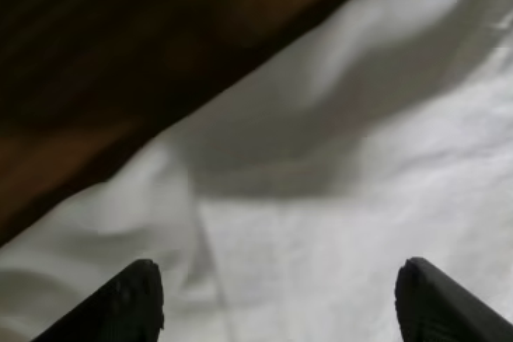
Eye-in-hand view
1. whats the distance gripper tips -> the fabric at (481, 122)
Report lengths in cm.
7.9 centimetres
